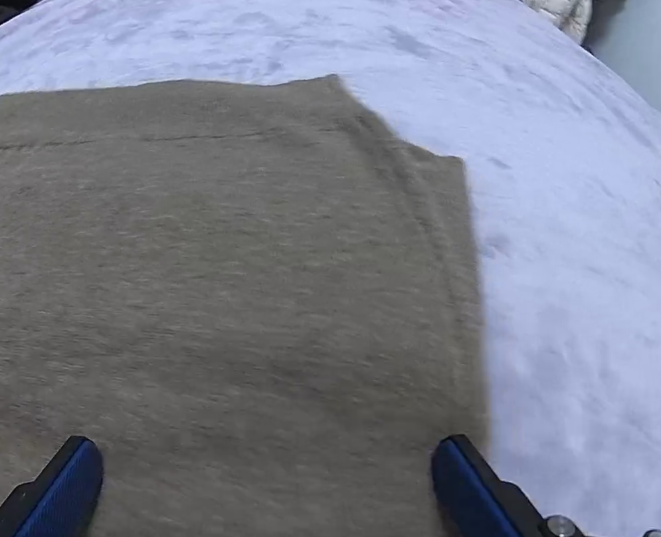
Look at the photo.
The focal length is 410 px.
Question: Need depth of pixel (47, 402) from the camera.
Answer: The camera is 105 millimeters from pixel (47, 402).

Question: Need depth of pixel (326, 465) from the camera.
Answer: The camera is 111 millimeters from pixel (326, 465).

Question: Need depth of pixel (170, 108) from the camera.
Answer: The camera is 230 millimeters from pixel (170, 108).

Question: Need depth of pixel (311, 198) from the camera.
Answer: The camera is 187 millimeters from pixel (311, 198).

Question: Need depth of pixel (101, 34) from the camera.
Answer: The camera is 315 millimeters from pixel (101, 34).

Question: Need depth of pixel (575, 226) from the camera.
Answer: The camera is 223 millimeters from pixel (575, 226).

